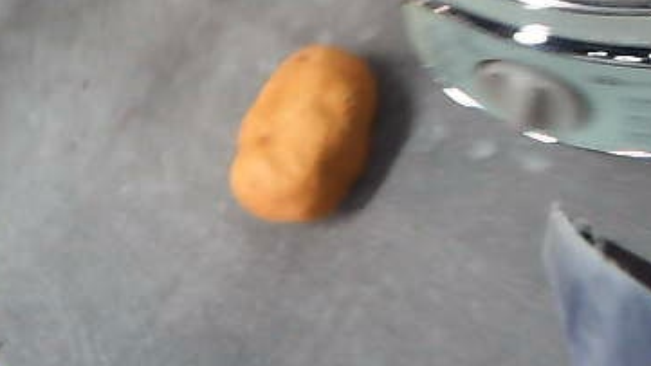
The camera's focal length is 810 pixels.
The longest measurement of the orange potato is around 0.09 m.
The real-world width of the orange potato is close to 0.06 m.
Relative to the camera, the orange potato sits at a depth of 0.37 m.
